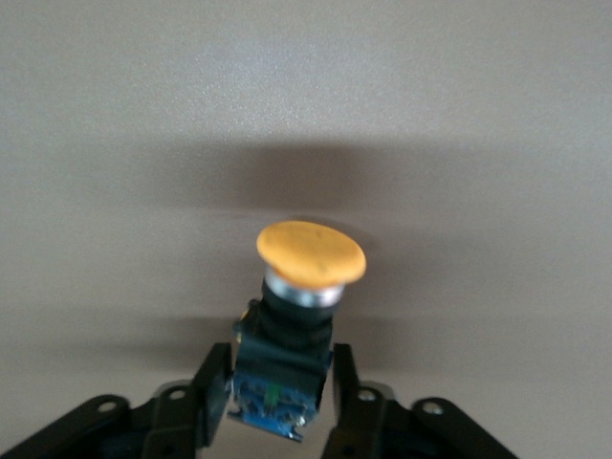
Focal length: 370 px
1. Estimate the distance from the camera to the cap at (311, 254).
13.1 cm
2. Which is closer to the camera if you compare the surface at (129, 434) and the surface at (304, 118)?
The surface at (129, 434)
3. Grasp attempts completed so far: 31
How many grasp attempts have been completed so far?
31 grasp attempts
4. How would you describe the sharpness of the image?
The image is somewhat blurry and lacks fine detail.
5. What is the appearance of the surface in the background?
The background is a plain, greyish surface with a slight sheen.
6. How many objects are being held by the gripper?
The gripper is holding one object.
